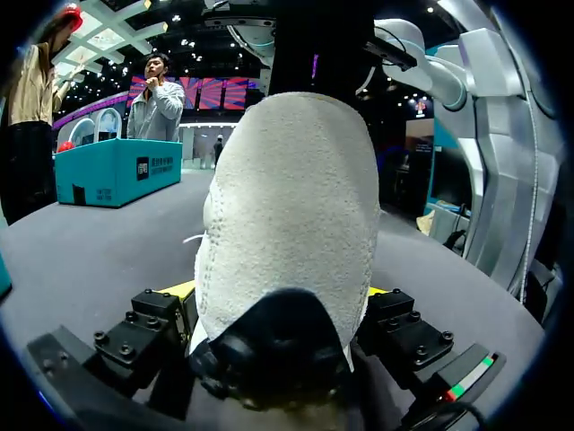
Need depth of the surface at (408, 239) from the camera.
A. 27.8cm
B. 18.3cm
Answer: A
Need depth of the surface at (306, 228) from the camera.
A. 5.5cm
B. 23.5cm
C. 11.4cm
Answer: A
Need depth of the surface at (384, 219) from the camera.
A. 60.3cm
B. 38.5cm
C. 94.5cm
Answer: B
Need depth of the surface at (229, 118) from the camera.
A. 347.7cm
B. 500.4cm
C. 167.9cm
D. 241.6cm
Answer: B
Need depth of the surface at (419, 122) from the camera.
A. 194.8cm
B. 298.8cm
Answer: B
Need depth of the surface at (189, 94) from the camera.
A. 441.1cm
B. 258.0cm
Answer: A
